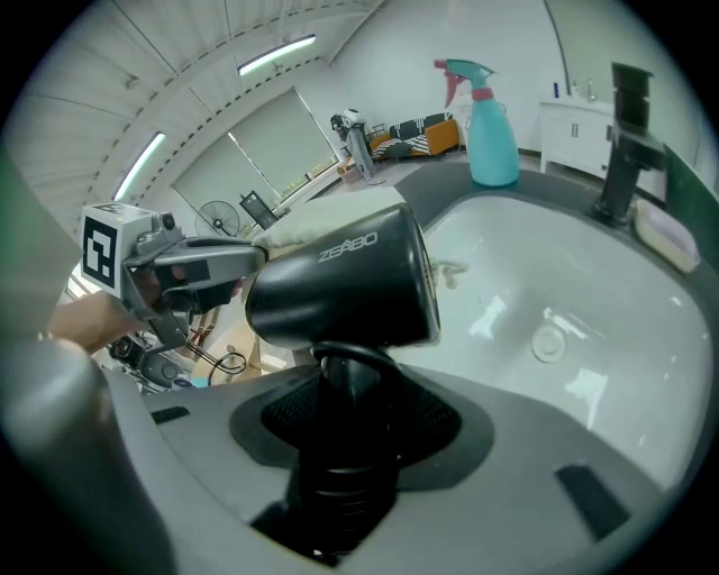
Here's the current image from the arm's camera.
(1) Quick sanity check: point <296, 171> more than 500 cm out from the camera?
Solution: No.
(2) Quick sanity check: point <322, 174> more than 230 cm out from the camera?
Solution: Yes.
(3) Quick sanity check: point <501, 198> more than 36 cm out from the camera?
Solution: No.
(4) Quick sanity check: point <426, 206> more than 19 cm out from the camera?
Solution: Yes.
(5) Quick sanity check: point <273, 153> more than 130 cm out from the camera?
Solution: Yes.
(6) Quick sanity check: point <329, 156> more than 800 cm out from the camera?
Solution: No.
